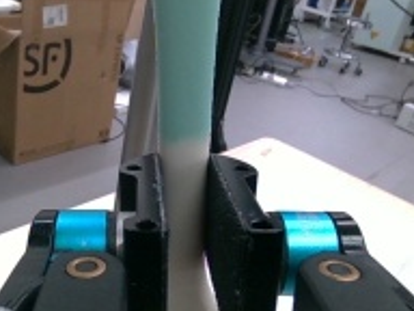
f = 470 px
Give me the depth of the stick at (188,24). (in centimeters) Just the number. 9.0
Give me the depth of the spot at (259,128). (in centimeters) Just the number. 274.2
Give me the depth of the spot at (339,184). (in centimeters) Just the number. 82.1
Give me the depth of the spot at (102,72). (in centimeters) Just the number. 198.1
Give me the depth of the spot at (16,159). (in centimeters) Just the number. 180.9
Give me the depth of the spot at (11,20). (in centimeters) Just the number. 160.6
